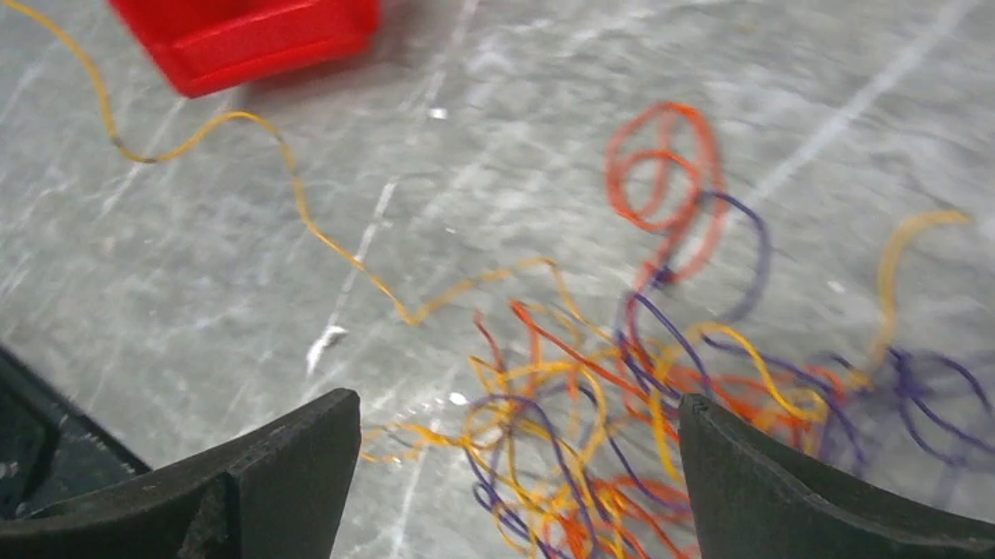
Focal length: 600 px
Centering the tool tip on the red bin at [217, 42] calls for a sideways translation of 15.8 cm to the left.
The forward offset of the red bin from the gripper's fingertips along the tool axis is 22.1 cm.
